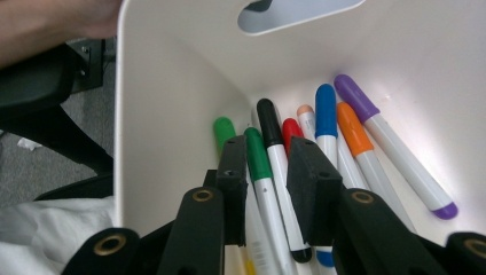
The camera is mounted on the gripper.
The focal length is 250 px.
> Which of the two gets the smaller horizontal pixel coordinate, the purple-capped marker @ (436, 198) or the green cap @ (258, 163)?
the green cap
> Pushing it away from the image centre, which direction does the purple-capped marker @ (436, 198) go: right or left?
right
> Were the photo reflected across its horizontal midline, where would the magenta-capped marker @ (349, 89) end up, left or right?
right
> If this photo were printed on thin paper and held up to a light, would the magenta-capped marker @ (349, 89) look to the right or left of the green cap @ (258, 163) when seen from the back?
left
